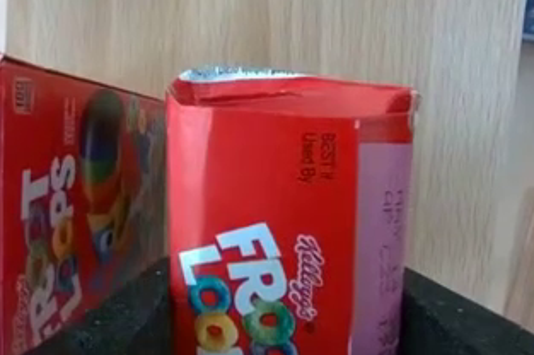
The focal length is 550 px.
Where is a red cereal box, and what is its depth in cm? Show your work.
Location: (287, 142)
Edges: (170, 275), (400, 281)
Apparent span = √((400 - 170)² + (281 - 275)²) = 230 px
True span ≈ 3.7 cm
Depth = focal length × true span / apparent span = 550 × 3.7 / 230 = 8.8 cm
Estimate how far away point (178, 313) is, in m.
0.089
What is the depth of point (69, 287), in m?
0.132
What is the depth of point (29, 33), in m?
0.224
